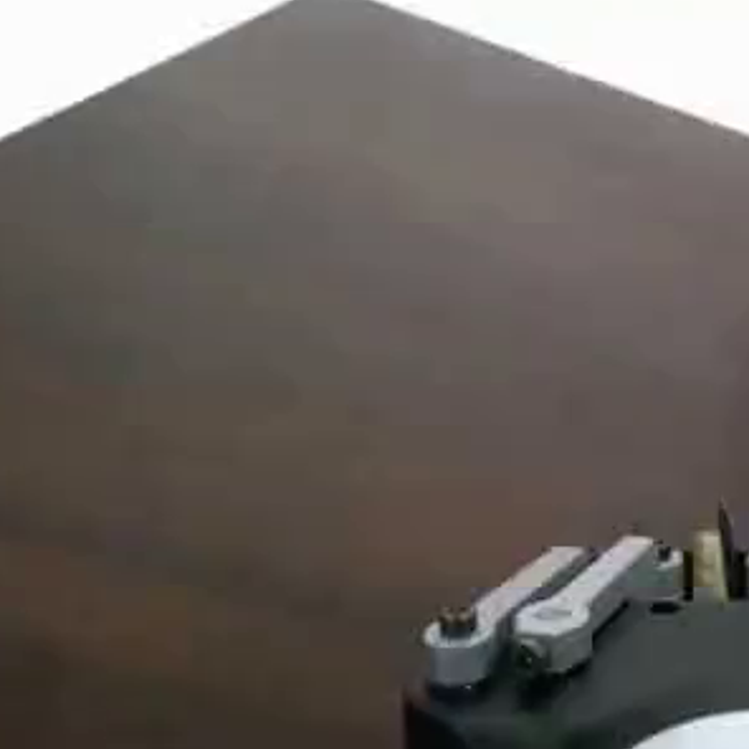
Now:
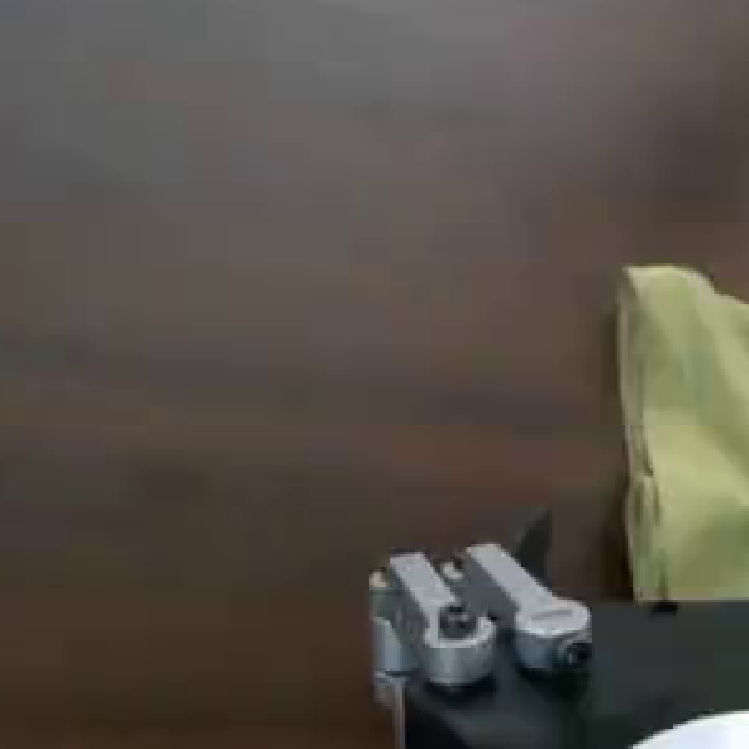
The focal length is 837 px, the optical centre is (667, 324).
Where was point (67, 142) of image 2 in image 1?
[127, 320]
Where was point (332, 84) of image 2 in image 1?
[404, 288]
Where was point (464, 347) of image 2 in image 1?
[442, 559]
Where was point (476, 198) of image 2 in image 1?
[516, 403]
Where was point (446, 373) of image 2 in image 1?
[409, 585]
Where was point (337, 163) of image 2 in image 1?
[378, 357]
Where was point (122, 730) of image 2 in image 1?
out of view
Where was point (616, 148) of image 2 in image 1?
[694, 366]
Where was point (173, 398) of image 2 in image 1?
[93, 572]
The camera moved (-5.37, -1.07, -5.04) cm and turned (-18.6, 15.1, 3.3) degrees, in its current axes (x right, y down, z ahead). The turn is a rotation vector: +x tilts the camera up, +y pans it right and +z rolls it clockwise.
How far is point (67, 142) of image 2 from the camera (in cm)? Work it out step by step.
Same point in image 1: (127, 320)
Lens distortion: small
With the camera's turn undone = (127, 320) rotated by (18.6, -15.1, -3.3) degrees = (-319, 47)
Disparity in x = -319 − 67 = -386 px
Pixels from centre = -319 − 667 = -986 px
Depth = (focal length × move right − pixels from centre × move ahead) / disparity = (837 × (-5.37) − (-986) × (-5.04)) / (-386) = (-4494.69 − 4969.44) / (-386) = -9464.13 / (-386) = 24.5 cm
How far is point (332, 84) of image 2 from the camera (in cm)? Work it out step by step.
Same point in image 1: (404, 288)
Lens distortion: small
With the camera's turn undone = (404, 288) rotated by (18.6, -15.1, -3.3) degrees = (88, 1)
Disparity in x = 88 − 332 = -244 px
Pixels from centre = 88 − 667 = -579 px
Depth = (focal length × move right − pixels from centre × move ahead) / disparity = (837 × (-5.37) − (-579) × (-5.04)) / (-244) = (-4494.69 − 2918.16) / (-244) = -7412.85 / (-244) = 30.4 cm
